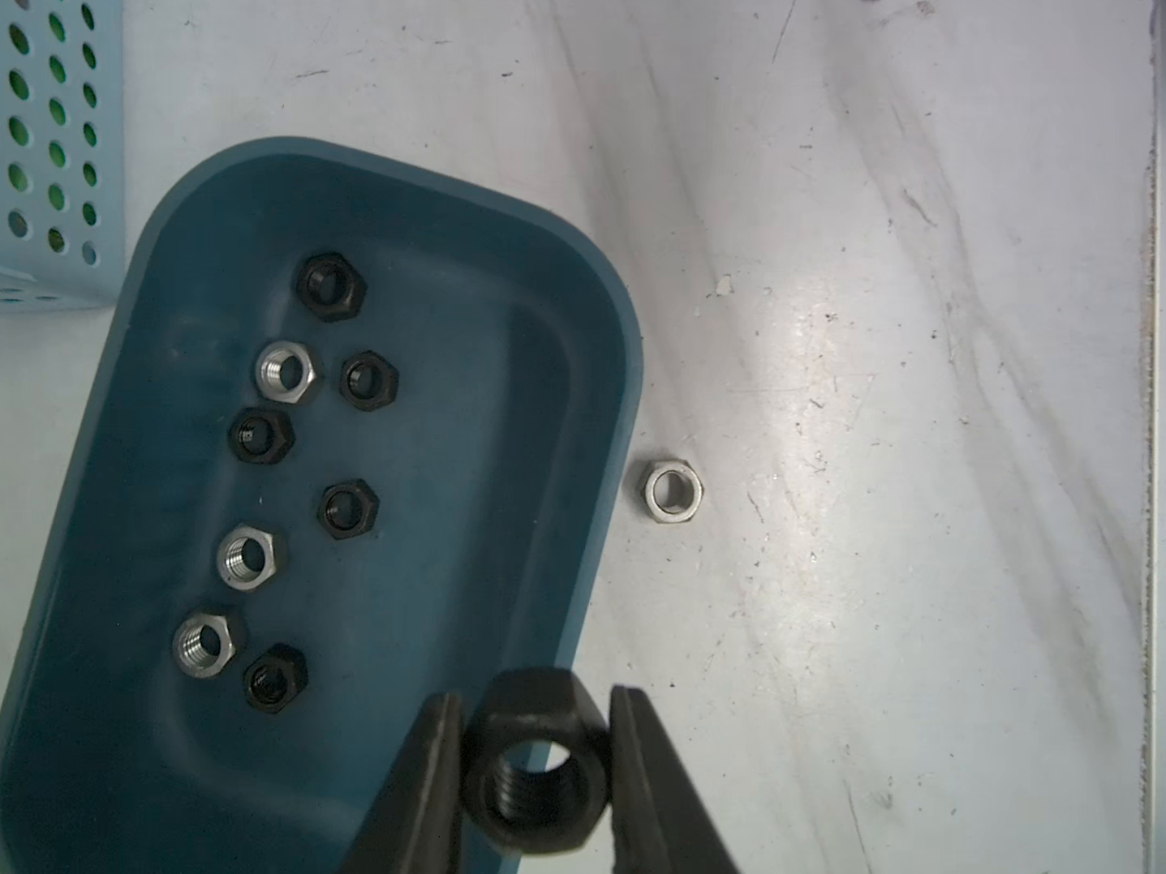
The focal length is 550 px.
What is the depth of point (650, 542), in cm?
22.9
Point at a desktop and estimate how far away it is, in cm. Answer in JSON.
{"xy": [858, 337], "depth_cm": 23.3}
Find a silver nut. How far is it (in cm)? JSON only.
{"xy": [669, 491], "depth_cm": 23.0}
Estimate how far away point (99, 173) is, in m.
0.208
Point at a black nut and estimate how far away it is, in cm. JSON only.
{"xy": [535, 787], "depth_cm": 9.1}
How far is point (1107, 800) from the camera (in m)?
0.232
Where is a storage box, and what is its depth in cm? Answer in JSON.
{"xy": [621, 353], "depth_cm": 17.5}
